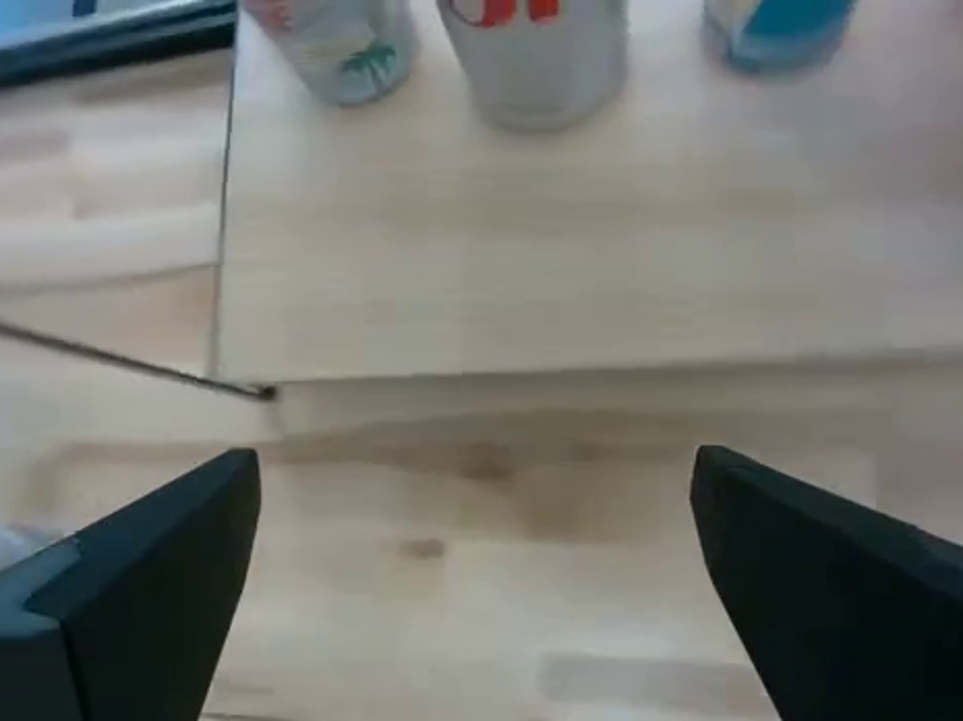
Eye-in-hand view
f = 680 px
Relative to the fingertips, is the silver canned beverage at pixel (x=541, y=48) or the blue-tabbed can at pixel (x=781, y=34) nearer?
Answer: The nearer one: the silver canned beverage.
